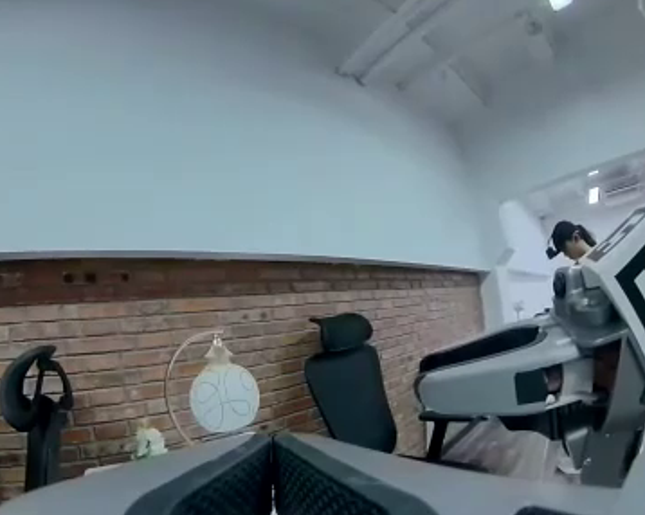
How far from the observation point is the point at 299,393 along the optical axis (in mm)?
1095

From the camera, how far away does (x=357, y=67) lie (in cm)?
179.6

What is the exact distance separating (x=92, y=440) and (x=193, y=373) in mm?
423

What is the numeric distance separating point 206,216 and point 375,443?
112.8 cm

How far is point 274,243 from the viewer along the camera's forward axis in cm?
105.5

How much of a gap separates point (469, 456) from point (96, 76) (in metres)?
3.052

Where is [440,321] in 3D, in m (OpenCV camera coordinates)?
(0.922, 0.469, 2.026)

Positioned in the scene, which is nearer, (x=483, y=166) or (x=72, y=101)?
(x=72, y=101)

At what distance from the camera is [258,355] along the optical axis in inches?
40.22

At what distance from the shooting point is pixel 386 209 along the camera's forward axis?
5.343 ft

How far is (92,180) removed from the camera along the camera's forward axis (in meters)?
0.673

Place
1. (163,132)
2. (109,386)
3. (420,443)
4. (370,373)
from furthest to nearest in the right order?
1. (420,443)
2. (370,373)
3. (163,132)
4. (109,386)

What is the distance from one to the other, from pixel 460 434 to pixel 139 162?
280.0 cm

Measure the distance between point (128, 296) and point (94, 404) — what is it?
38.8 cm

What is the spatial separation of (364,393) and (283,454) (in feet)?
3.720

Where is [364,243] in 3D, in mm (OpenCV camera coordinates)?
(217, -71, 1415)

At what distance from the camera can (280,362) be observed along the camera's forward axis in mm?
1076

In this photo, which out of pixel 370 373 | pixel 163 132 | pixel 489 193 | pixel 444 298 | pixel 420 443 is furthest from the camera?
pixel 489 193

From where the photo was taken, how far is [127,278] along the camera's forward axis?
78.0 centimetres

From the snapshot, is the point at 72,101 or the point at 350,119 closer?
the point at 72,101

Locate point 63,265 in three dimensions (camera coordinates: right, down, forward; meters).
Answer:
(-0.837, -0.007, 0.651)

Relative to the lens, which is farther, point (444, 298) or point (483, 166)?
point (483, 166)

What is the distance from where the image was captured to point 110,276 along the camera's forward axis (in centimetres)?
74.7
